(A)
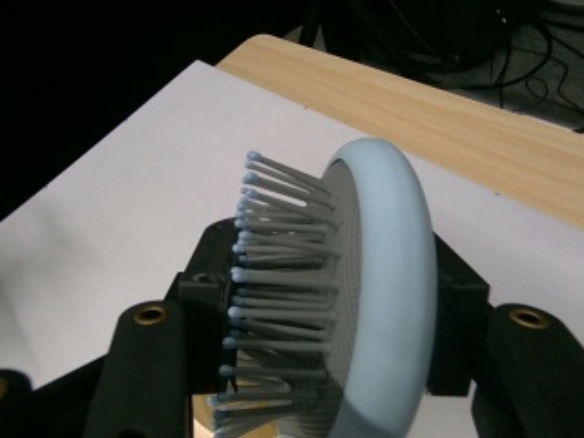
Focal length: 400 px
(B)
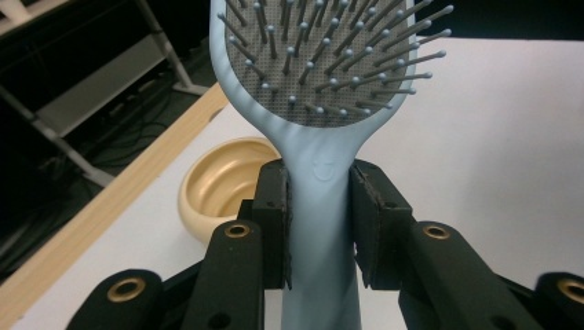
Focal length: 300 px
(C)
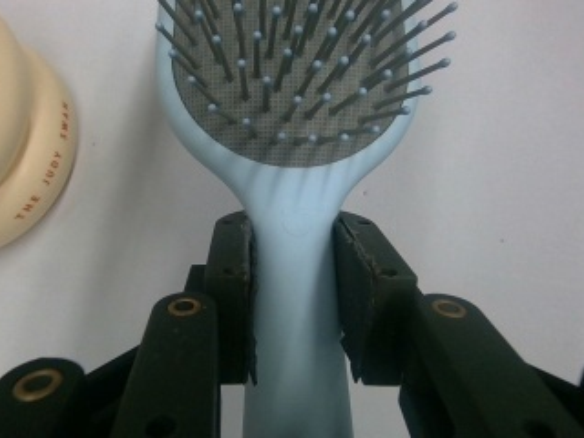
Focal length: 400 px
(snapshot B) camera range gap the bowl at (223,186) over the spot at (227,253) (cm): 21.8
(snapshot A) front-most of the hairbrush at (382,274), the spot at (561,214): hairbrush at (382,274)
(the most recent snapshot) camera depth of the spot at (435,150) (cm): 17.7
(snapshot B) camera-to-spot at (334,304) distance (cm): 8.5
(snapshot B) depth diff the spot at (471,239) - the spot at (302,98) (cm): 16.7
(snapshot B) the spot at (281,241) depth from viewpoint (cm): 7.5
